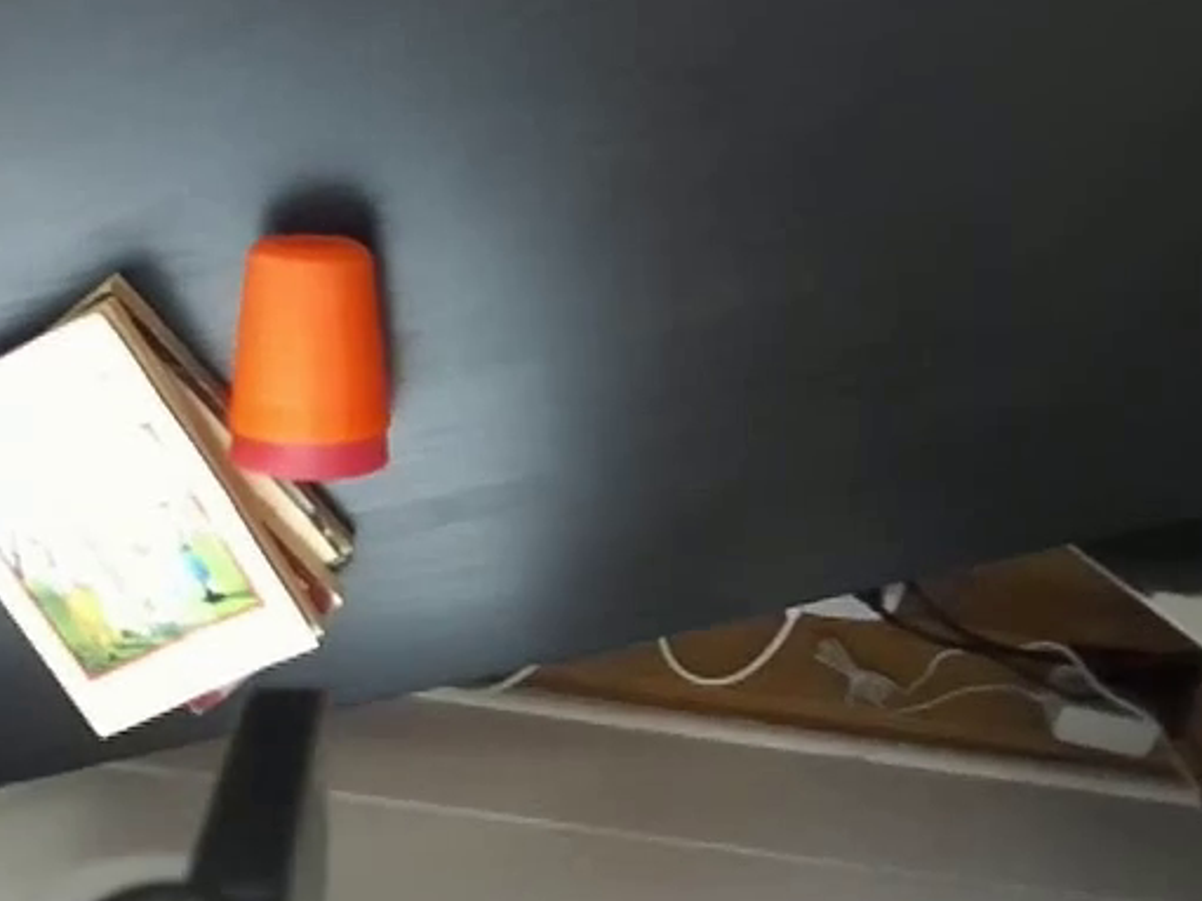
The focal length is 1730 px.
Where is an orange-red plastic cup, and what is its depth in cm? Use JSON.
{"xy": [306, 401], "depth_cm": 77.6}
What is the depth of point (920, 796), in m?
1.404
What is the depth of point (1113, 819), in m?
1.417
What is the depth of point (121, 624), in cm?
86.1
